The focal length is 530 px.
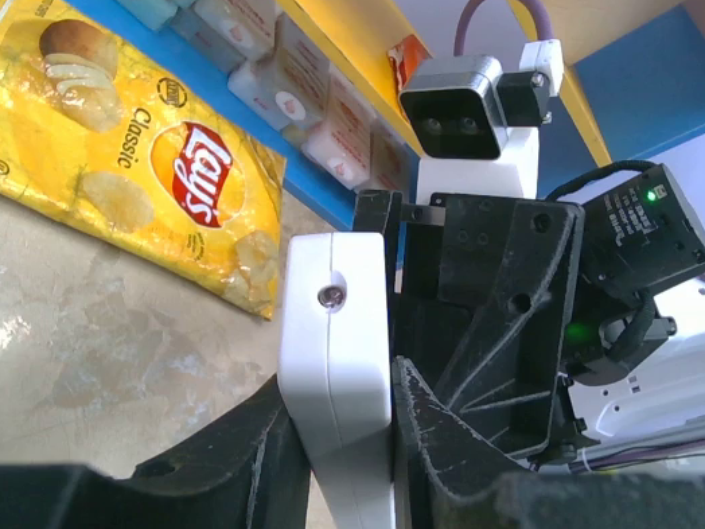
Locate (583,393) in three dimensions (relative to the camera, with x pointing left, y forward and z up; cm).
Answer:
(-23.5, 51.6, -13.2)

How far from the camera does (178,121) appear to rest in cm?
41.3

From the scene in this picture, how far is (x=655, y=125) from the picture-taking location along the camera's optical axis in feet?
1.621

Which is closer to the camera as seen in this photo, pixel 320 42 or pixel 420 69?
pixel 420 69

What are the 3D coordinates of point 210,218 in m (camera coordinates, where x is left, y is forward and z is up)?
(0.107, 0.405, 0.034)

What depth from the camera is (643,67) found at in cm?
53.3

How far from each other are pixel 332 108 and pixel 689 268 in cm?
37.6

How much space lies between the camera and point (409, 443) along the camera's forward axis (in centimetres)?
8.7

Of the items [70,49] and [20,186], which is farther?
[70,49]

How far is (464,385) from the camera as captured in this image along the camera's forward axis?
0.594 ft

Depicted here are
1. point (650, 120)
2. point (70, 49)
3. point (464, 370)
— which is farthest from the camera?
point (650, 120)

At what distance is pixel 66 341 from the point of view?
305mm

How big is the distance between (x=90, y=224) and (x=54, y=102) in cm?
8.7

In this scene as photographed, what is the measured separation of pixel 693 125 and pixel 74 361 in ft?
1.750

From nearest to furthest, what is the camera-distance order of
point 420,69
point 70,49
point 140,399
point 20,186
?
point 420,69 < point 20,186 < point 140,399 < point 70,49

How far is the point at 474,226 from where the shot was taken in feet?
0.742

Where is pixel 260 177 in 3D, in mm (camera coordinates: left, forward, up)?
(78, 457, 75)

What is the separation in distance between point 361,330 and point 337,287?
0.034ft

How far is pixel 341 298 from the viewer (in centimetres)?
9.8

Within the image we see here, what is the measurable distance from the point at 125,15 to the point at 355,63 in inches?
7.35

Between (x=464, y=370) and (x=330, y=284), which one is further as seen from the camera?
(x=464, y=370)

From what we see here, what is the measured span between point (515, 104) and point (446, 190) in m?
0.051

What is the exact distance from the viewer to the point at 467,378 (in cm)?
18.2
